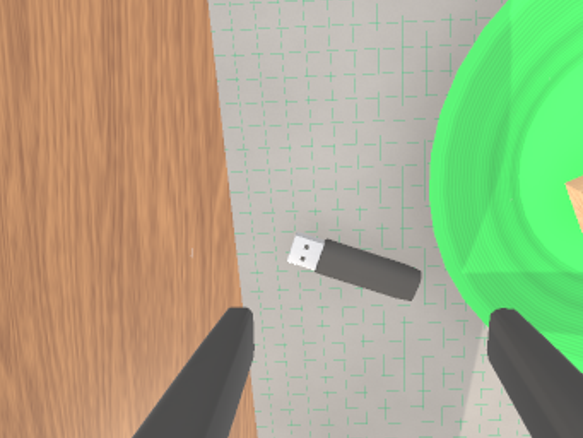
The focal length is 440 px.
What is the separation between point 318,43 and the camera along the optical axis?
6.18 inches

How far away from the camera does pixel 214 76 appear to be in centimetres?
16.7

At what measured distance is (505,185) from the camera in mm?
159

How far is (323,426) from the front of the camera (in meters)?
0.215

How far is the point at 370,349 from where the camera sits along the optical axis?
0.198 metres

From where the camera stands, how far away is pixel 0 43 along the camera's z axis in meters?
0.173

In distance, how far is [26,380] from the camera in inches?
8.89
